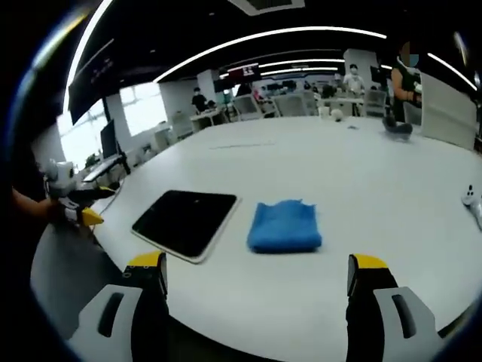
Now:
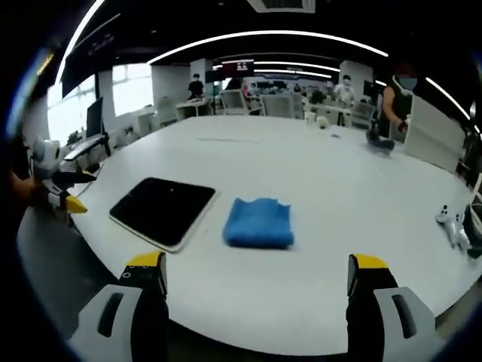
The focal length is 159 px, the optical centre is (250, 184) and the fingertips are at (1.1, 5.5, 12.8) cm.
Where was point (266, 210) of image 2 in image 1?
[290, 213]
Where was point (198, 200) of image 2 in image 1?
[220, 209]
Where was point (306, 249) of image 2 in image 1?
[334, 249]
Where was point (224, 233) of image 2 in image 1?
[248, 240]
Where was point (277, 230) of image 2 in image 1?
[303, 232]
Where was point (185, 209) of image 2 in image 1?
[208, 218]
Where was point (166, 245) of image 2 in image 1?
[190, 256]
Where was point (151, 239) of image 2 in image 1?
[174, 251]
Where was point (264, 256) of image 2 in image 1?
[291, 261]
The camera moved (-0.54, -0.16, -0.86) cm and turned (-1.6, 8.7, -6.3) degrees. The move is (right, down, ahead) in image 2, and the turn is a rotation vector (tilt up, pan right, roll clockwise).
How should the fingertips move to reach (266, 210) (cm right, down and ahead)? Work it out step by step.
Match in image 1: (290, 213)
Lens distortion: small
Corrected for the turn = (290, 213) rotated by (1.6, -8.7, 6.3) degrees = (262, 211)
Shift in x = 262 - 266 = -4 px, too small to triangulate
Depth by eye ≈ 25.2 cm
Right of the camera = (x - centre x) × depth / focal length = (266 - 250) × 25.2 / 159 = 2.5 cm
Down from the camera = (y - centre y) × depth / focal length = (210 - 184) × 25.2 / 159 = 4.1 cm
Offset = (right, down, depth) - fingertips = (2.5, 4.1, 25.2) - (1.1, 5.5, 12.8) = (1.4, -1.4, 12.4) cm
Is that point where the fingertips would close? no
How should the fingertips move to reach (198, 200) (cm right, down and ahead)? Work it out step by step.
Match in image 1: (220, 209)
Lens distortion: small
Corrected for the turn = (220, 209) rotated by (1.6, -8.7, 6.3) degrees = (192, 201)
Shift in x = 192 - 198 = -6 px, too small to triangulate
Depth by eye ≈ 29.0 cm
Right of the camera ≈ -9.9 cm
Down from the camera ≈ 3.1 cm
Offset = (right, down, depth) - fingertips = (-9.9, 3.1, 29.0) - (1.1, 5.5, 12.8) = (-11.0, -2.4, 16.2) cm
Is that point where the fingertips would close? no
